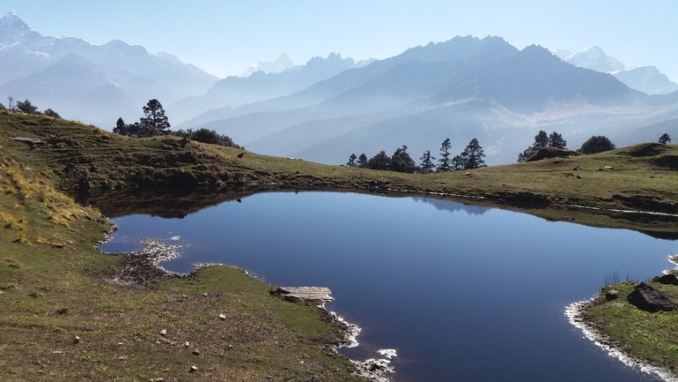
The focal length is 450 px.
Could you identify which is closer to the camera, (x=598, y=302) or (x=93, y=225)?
(x=598, y=302)

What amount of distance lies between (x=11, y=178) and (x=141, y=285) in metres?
30.7

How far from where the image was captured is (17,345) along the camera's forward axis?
2259 cm

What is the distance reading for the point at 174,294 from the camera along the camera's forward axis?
119ft

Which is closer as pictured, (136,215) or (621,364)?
(621,364)

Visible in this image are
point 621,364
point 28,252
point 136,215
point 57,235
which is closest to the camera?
point 621,364

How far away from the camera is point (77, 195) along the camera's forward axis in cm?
7662

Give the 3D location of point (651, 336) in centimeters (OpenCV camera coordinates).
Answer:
(2232, 1039, 3238)

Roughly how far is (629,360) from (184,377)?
93.3ft

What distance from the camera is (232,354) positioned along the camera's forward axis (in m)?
26.6

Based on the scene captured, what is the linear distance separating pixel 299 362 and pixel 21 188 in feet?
147

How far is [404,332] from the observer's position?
3412cm

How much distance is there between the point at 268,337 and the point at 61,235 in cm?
2892

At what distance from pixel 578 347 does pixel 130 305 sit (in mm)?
32101

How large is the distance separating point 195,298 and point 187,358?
10.9m

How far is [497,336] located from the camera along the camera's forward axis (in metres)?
34.2

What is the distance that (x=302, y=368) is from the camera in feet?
87.8

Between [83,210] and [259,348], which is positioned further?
[83,210]

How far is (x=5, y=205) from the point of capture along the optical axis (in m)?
46.8

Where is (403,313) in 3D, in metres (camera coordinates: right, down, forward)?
(5.37, 10.16, 37.59)

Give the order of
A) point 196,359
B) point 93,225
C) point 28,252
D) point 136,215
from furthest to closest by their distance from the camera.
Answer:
point 136,215 > point 93,225 > point 28,252 > point 196,359

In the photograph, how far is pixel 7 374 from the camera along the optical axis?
19.9 metres

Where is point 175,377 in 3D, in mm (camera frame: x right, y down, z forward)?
(-8275, 9412, 22938)
